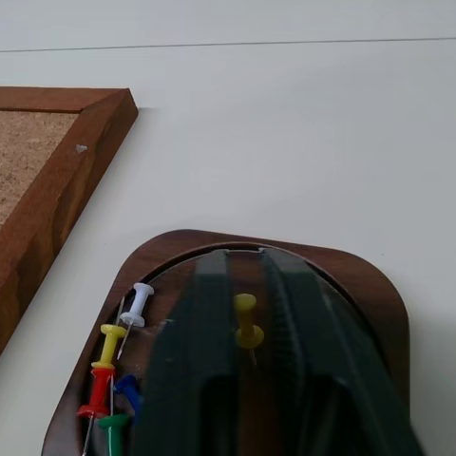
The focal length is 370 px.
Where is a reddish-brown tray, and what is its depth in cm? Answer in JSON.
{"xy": [364, 275], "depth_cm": 11.7}
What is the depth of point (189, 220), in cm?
15.7
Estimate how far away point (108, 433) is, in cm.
10.4
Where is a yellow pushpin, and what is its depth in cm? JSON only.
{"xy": [247, 320], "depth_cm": 10.0}
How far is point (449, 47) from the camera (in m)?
0.189
